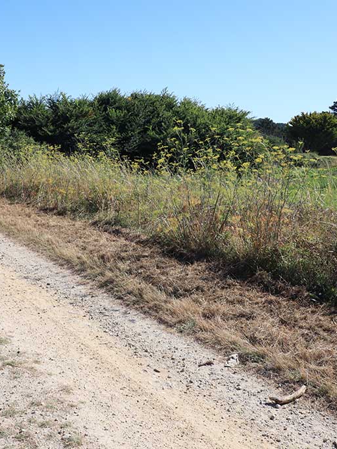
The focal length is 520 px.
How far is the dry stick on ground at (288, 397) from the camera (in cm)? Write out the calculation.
Endpoints: (269, 401), (307, 388)
Real span ≈ 30.3 cm
Span in pixels = sqrt((307 - 269)^2 + (401 - 388)^2) = 40 px
Distance from the camera = focal length * real span / span in pixels = 520 * 30.3 / 40 = 393.9 cm
